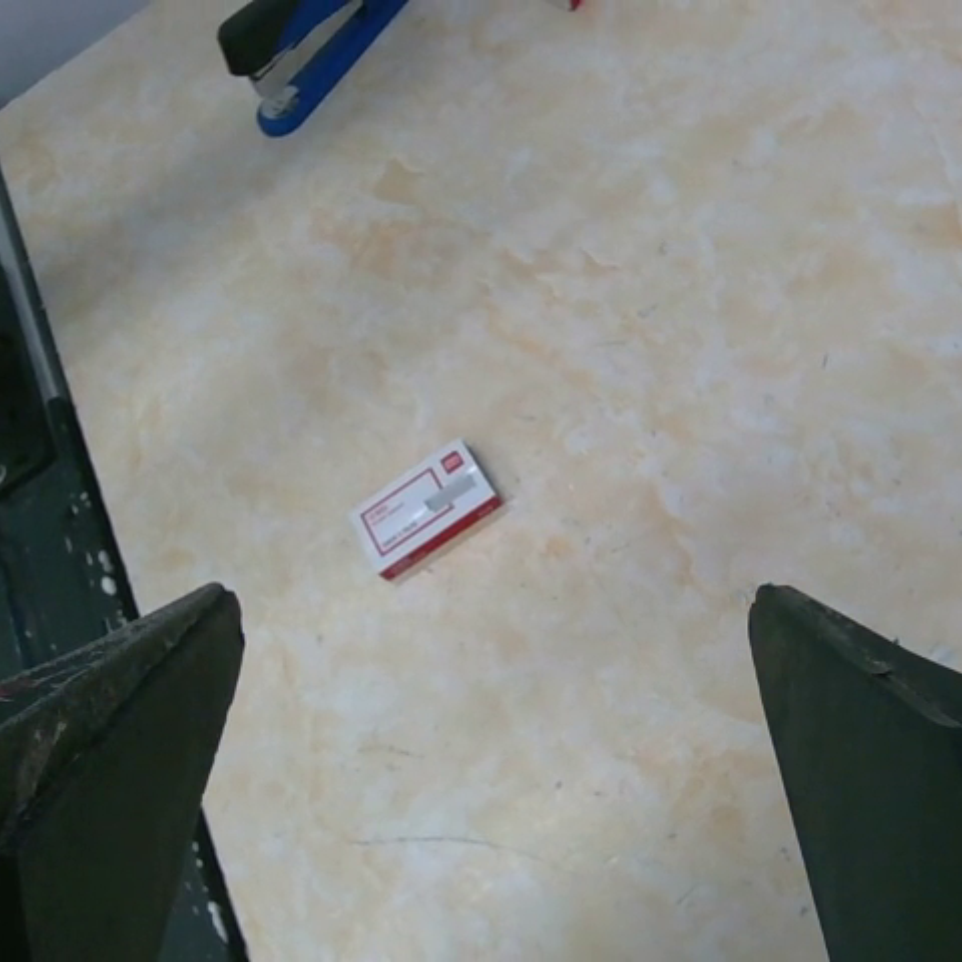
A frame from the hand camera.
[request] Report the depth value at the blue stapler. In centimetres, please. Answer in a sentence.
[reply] The depth at the blue stapler is 53.6 cm.
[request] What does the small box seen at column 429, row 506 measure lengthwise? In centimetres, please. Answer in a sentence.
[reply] Measured end to end, the small box seen at column 429, row 506 is approximately 6.8 cm.
